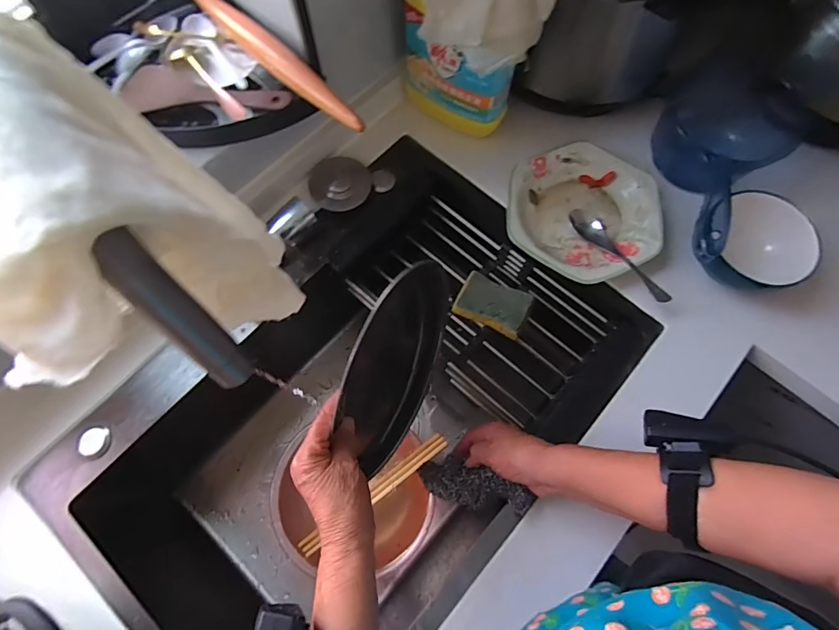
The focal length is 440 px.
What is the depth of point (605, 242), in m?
0.537
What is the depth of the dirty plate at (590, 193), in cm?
57.2
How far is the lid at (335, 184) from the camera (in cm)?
59.4
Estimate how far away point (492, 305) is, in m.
0.596
